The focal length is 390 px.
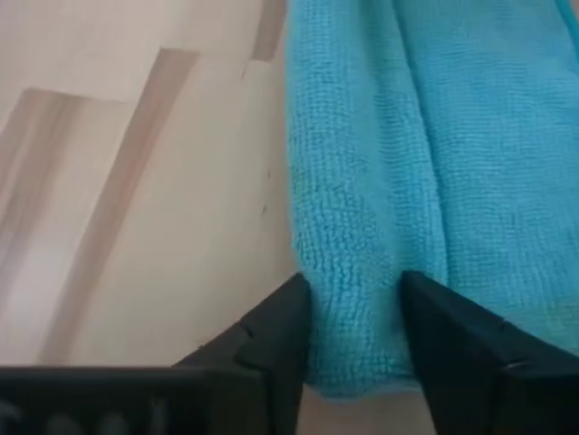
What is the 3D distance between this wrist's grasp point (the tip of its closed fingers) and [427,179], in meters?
0.04

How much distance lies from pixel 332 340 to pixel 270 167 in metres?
0.06

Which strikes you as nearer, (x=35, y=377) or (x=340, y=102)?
(x=35, y=377)

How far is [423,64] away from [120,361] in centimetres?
13.2

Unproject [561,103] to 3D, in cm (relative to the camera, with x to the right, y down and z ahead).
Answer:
(8.9, -3.8, 12.2)

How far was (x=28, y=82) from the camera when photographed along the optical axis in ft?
0.51

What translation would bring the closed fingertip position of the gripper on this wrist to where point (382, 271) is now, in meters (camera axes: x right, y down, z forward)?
(0.006, -0.005, -0.007)

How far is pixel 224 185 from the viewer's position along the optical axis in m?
0.13

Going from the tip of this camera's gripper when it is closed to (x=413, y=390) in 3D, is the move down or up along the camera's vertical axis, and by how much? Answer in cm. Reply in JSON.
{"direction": "down", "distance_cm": 2.6}

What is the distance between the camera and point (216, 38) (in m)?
0.15

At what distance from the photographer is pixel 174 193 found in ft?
0.44

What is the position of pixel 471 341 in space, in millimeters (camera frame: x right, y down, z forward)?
(32, 22, 67)

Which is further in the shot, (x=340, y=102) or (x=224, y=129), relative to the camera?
(x=224, y=129)

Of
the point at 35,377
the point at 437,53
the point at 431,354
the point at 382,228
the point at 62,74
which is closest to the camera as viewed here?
the point at 35,377

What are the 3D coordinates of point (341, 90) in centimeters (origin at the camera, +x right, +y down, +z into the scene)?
(1.5, -3.6, 11.1)

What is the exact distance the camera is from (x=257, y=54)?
15.0 cm

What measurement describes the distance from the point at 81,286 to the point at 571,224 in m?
0.15

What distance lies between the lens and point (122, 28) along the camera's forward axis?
160mm

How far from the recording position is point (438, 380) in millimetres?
81

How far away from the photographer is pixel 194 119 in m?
0.14

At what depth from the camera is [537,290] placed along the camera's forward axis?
0.346 ft

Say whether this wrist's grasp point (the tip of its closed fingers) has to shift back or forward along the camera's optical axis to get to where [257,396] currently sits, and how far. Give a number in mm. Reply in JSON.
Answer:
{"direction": "back", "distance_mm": 57}

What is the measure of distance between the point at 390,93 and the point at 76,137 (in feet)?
0.36

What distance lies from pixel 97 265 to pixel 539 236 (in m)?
0.14

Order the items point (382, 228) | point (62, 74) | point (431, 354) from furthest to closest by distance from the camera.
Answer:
1. point (62, 74)
2. point (382, 228)
3. point (431, 354)

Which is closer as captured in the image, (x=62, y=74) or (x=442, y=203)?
(x=442, y=203)

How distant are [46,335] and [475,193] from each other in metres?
0.13
